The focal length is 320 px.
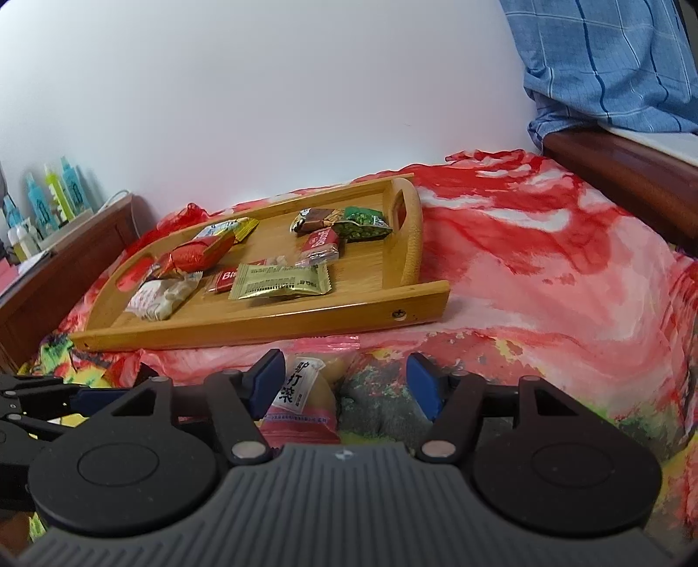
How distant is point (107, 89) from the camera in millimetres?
564

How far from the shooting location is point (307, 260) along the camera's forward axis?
0.892 ft

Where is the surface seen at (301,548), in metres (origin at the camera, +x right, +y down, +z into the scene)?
(-0.006, 0.038, 0.033)

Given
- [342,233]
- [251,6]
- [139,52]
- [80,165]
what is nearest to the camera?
[342,233]

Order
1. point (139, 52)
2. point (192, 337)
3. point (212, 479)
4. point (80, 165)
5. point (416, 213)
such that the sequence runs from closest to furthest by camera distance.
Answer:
1. point (212, 479)
2. point (192, 337)
3. point (416, 213)
4. point (139, 52)
5. point (80, 165)

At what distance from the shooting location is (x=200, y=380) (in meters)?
0.196

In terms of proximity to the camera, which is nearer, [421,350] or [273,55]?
[421,350]

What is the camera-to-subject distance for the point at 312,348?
0.587ft

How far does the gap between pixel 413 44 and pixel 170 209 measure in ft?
2.241

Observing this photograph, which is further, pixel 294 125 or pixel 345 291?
pixel 294 125

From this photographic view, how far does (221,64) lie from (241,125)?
14.9cm

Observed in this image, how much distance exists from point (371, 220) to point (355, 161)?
0.400 metres

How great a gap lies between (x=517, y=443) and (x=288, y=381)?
122 millimetres

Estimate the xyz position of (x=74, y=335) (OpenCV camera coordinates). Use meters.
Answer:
(-0.297, 0.063, 0.261)

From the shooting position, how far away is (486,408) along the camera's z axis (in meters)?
0.082

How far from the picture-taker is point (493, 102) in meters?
0.521

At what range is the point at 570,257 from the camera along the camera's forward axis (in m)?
0.215

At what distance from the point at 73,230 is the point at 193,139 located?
0.344m

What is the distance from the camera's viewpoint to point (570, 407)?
2.51 inches

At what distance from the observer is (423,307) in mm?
185

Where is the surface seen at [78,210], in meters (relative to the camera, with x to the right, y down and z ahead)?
(-0.740, -0.186, 0.664)

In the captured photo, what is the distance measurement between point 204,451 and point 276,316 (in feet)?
0.488
